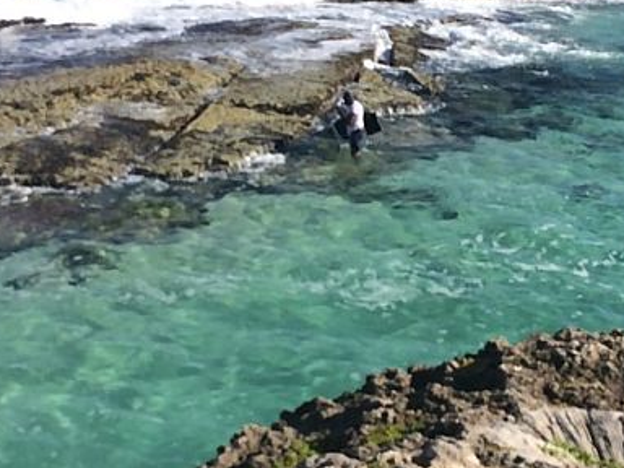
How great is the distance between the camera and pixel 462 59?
28.0 metres

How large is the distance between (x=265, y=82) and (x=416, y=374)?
1356 cm

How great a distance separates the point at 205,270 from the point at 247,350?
2.31 metres

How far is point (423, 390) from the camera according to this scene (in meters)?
9.22

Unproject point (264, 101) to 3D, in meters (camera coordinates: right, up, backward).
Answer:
(-1.02, 2.81, -21.09)

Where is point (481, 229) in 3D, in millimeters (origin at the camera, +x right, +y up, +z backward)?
(2763, 68, -16157)

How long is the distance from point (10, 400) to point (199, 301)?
3084 mm

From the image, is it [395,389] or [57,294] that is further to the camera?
[57,294]

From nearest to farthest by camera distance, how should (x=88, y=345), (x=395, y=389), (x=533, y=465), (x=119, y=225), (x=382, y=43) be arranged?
1. (x=533, y=465)
2. (x=395, y=389)
3. (x=88, y=345)
4. (x=119, y=225)
5. (x=382, y=43)

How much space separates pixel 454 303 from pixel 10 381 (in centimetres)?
583

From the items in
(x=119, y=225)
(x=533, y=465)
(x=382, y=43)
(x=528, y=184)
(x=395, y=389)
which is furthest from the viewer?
(x=382, y=43)

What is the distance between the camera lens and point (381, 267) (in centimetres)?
1464

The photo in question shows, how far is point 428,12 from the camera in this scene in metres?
35.5

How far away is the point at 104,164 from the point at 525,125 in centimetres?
960

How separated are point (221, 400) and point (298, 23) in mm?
20666

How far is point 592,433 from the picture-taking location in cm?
790

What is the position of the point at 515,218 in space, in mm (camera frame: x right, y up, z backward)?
(3433, 262, -16695)

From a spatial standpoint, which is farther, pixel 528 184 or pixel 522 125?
pixel 522 125

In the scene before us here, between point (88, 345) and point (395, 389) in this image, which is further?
point (88, 345)

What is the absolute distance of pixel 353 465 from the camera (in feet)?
22.8

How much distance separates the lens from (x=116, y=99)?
20488 mm

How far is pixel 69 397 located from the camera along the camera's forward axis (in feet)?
36.8

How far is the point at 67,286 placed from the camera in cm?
1359
